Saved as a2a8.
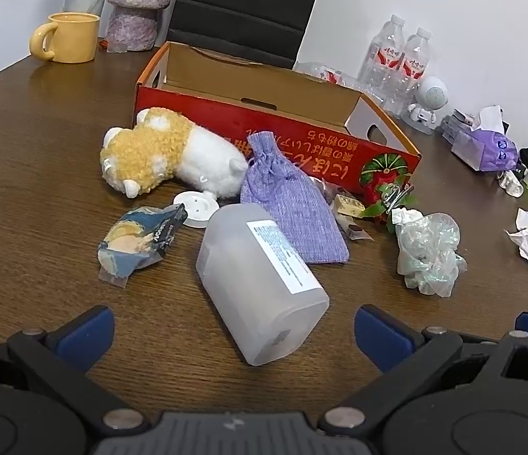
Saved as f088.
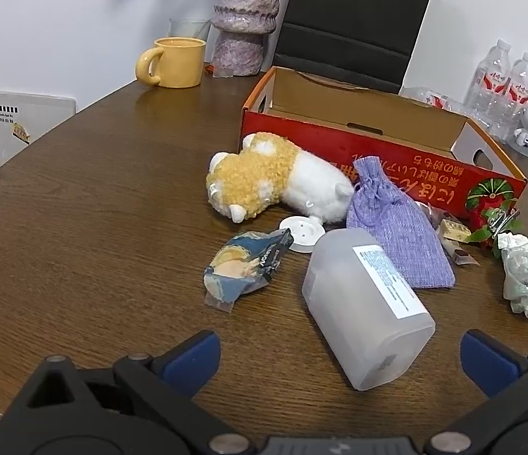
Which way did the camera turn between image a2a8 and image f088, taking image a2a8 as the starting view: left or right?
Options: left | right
left
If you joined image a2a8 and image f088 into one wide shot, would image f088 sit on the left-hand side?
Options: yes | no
yes
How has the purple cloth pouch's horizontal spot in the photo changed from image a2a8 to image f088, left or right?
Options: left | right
right
